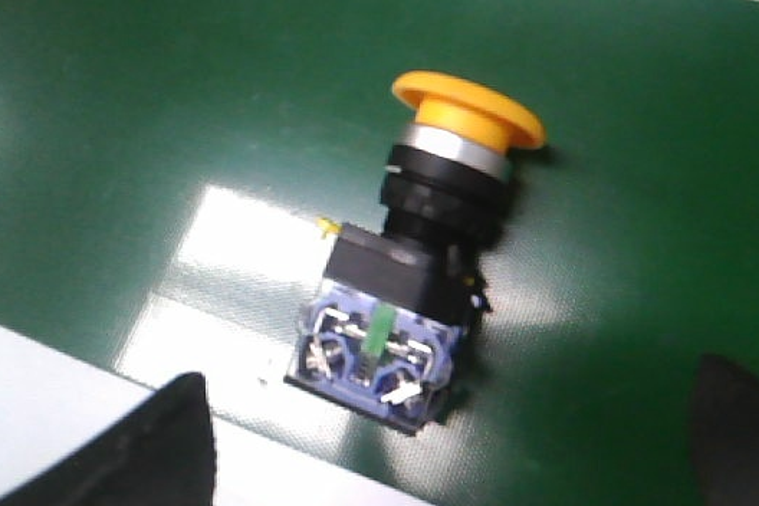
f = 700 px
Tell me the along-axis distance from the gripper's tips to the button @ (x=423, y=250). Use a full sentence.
In the pointing direction, the distance still to close between the jaws and the button @ (x=423, y=250) is 4.7 cm.
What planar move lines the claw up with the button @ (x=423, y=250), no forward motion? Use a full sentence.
Centering the claw on the button @ (x=423, y=250) means moving it 0.8 cm to the left and 1.1 cm up.
